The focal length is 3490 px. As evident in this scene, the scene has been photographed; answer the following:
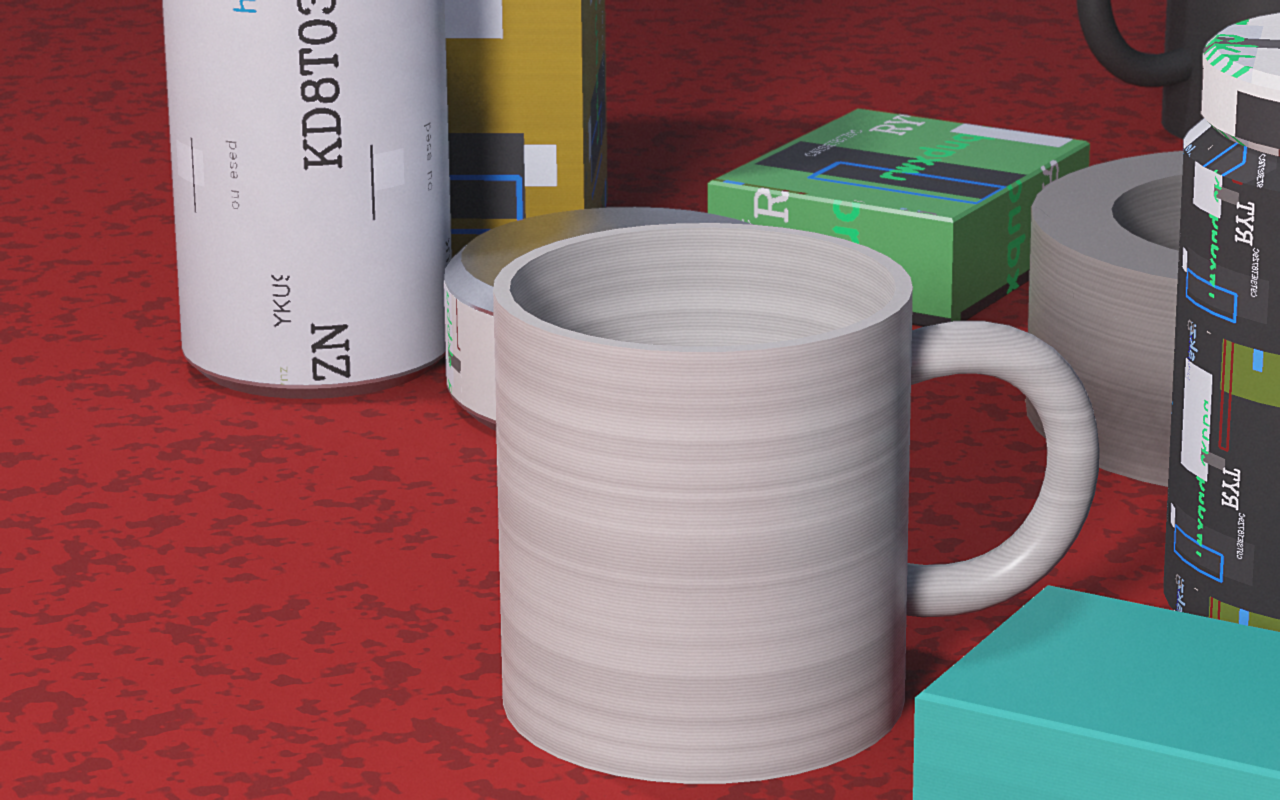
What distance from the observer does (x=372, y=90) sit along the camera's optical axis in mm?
804

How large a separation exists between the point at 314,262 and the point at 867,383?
0.23 m

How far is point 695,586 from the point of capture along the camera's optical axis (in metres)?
0.62

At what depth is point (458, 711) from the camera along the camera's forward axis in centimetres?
66.2

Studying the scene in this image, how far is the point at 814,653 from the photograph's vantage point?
0.63 meters

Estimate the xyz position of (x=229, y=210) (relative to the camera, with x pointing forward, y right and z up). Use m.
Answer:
(0.813, -0.096, 0.044)

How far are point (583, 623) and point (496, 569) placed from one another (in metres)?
0.10

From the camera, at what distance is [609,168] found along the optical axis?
39.86 inches

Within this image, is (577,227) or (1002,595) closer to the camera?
(1002,595)

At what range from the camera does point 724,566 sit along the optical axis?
61.8cm

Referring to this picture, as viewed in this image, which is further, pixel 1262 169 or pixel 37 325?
pixel 37 325

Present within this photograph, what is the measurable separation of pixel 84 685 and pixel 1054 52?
1.798ft

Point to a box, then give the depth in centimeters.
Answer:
(911,199), 87.7 centimeters

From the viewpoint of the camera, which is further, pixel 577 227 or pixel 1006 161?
pixel 1006 161

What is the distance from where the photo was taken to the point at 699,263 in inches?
26.62

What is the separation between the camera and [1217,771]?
0.57 m

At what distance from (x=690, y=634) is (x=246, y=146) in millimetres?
231

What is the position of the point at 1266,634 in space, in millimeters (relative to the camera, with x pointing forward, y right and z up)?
(613, 110, -41)
